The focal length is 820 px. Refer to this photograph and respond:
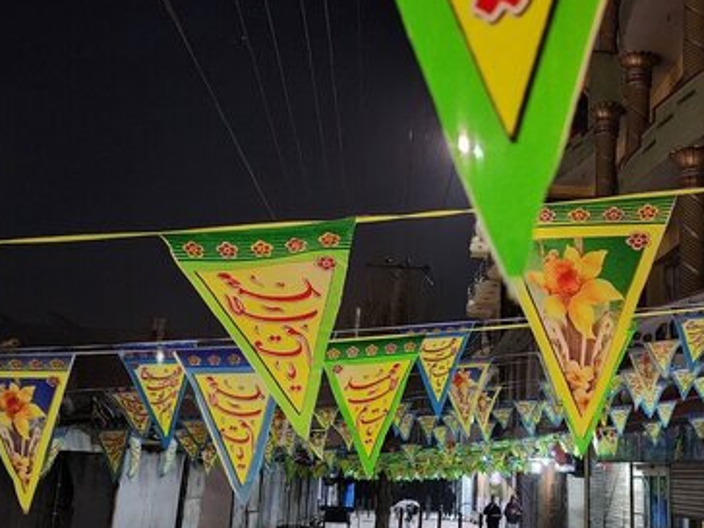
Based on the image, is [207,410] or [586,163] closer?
[207,410]

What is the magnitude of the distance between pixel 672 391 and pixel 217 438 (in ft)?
38.6

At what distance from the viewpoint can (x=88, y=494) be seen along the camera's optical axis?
12.1 m

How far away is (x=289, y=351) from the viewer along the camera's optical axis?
519 centimetres

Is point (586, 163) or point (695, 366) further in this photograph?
point (586, 163)

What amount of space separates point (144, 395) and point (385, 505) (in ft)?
88.8

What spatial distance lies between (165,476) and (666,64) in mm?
17136

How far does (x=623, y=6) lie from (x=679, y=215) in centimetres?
630

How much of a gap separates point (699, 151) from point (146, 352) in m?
13.2

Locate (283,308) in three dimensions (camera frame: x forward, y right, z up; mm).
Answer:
(5101, -419, -274)

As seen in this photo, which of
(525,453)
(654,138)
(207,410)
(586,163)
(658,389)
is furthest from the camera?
(525,453)

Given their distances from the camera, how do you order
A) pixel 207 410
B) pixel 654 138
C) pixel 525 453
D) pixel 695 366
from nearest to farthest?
1. pixel 207 410
2. pixel 695 366
3. pixel 654 138
4. pixel 525 453

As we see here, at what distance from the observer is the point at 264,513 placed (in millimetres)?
27338

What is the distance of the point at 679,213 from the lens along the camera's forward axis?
18.6 meters

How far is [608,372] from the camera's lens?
5.32 meters

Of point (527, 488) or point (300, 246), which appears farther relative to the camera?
point (527, 488)

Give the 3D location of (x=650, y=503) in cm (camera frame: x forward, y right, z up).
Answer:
(2025, 747, -599)

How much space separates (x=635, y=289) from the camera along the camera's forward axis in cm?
476

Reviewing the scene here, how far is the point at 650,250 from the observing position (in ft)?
15.6

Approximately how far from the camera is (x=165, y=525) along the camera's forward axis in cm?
1633

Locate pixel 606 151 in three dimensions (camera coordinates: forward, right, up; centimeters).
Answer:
(2411, 758, 334)

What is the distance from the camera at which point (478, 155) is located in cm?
179

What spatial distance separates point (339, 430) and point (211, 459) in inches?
180
